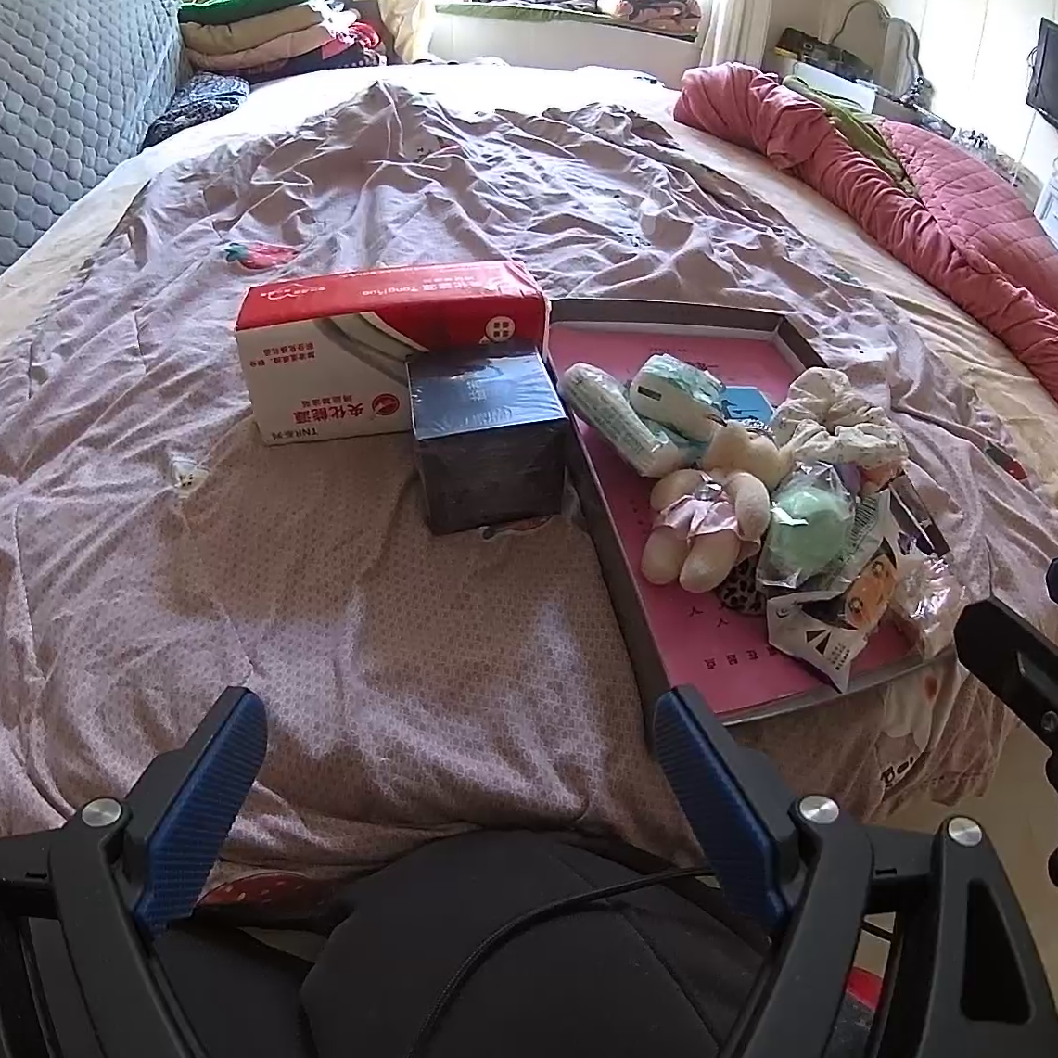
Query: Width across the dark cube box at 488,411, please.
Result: 7.4 cm
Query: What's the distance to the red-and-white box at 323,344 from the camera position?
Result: 29.6 cm
